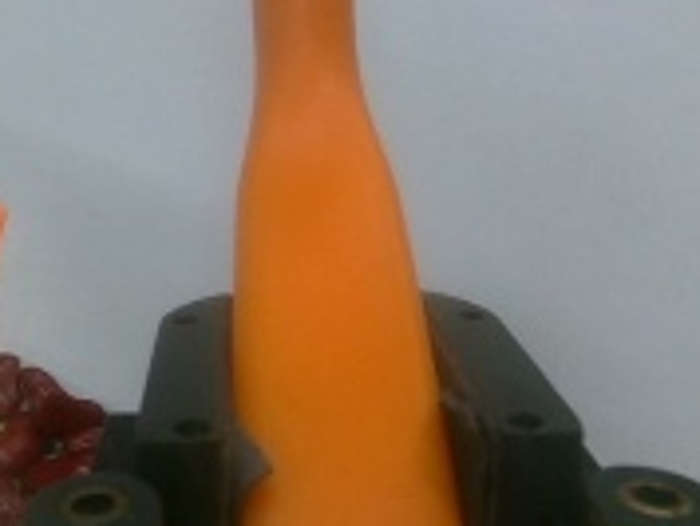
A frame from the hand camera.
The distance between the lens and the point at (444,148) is 0.225 m.
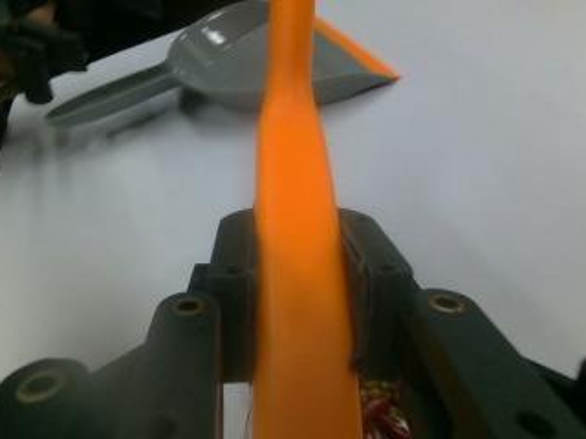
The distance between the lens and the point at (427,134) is 0.254 m.
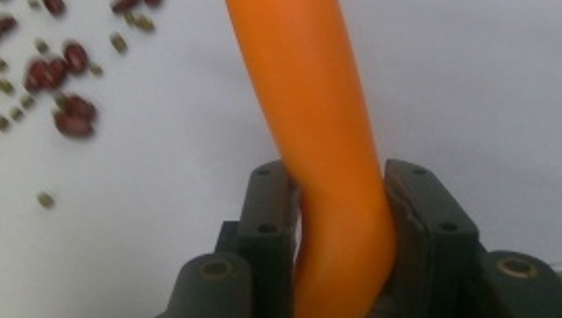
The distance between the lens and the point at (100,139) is 0.171 m.
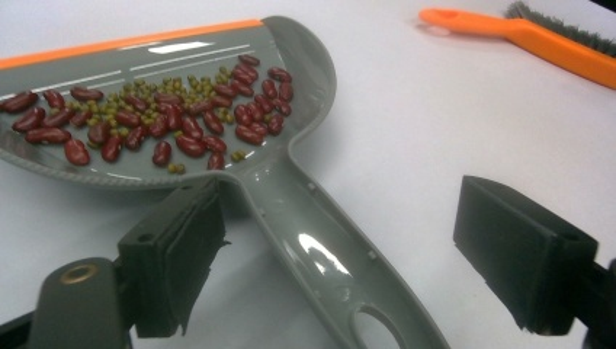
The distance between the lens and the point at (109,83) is 0.185 m.
